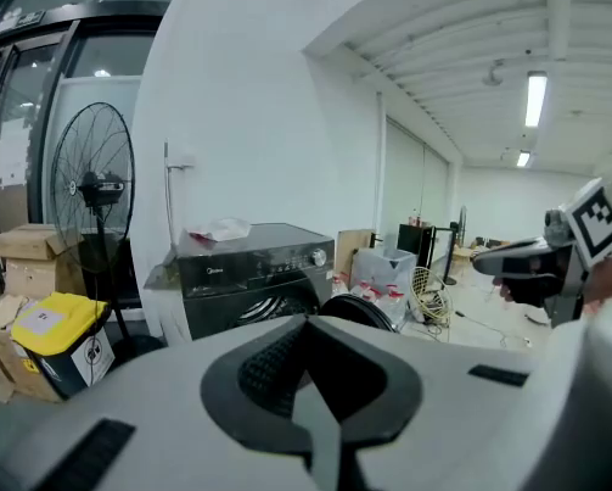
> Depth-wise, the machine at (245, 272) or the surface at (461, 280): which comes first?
machine at (245, 272)
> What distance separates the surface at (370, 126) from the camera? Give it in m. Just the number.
1.833
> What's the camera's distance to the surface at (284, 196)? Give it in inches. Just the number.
56.6
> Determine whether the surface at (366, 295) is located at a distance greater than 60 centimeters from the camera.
yes
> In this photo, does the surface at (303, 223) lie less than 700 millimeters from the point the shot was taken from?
no
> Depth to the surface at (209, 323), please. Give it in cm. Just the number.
55.7
